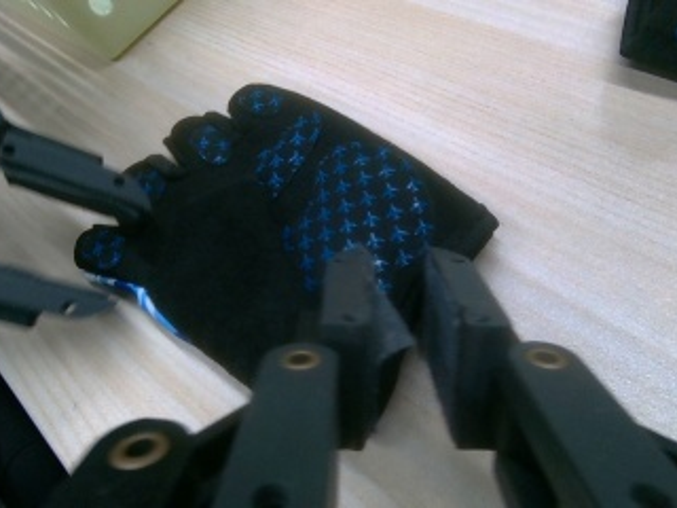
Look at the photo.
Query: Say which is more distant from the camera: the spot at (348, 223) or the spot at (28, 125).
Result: Probably the spot at (28, 125).
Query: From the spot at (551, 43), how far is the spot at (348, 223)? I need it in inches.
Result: It's about 3.8 in.
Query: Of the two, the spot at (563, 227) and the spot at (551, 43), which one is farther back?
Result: The spot at (551, 43).
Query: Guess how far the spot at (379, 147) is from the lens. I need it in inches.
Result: Around 5.1 in.
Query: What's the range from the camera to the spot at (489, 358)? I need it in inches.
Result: Roughly 2.7 in.
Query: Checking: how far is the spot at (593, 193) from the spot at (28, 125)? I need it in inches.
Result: The distance is about 9.1 in.
